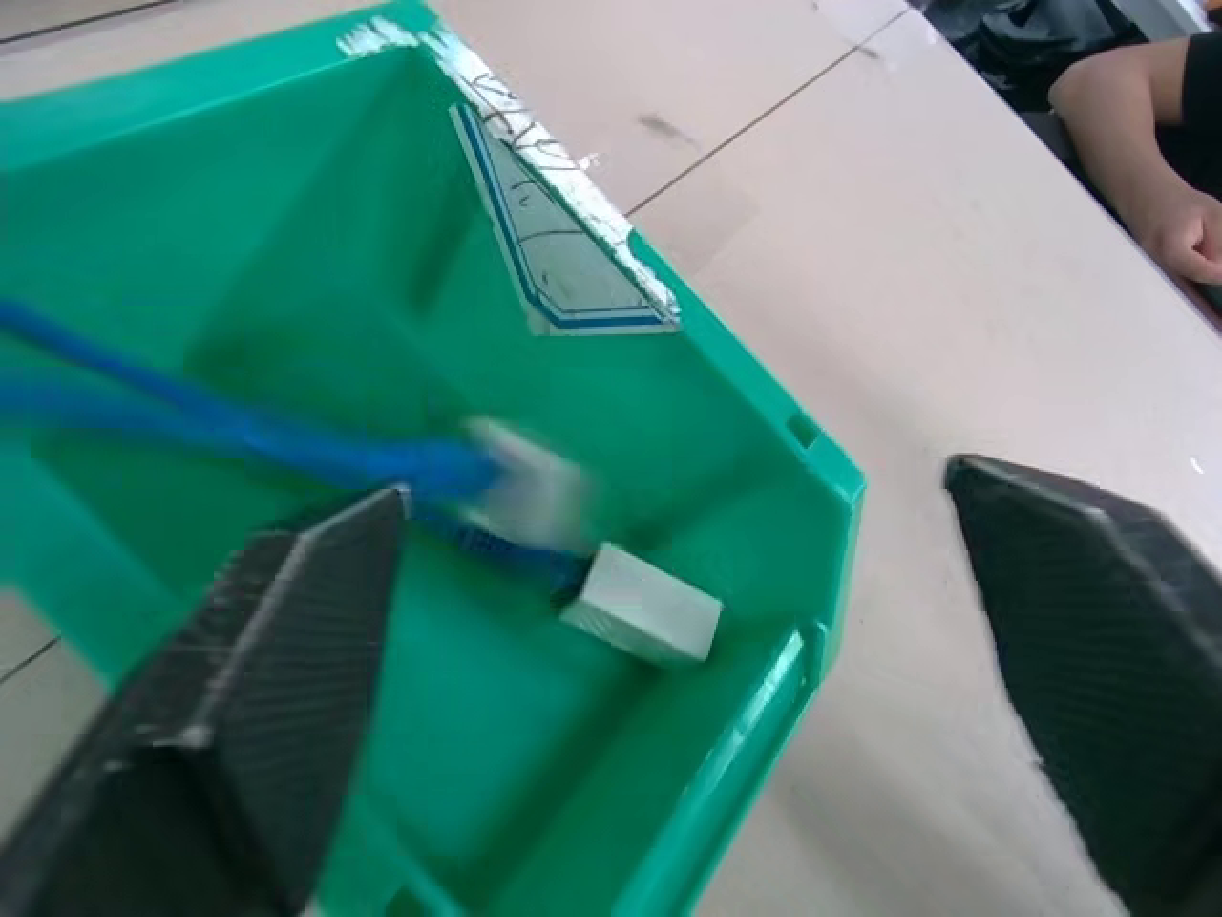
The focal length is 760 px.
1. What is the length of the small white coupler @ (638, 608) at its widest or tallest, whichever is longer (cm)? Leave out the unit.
3.7
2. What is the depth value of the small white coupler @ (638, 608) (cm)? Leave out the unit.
19.5
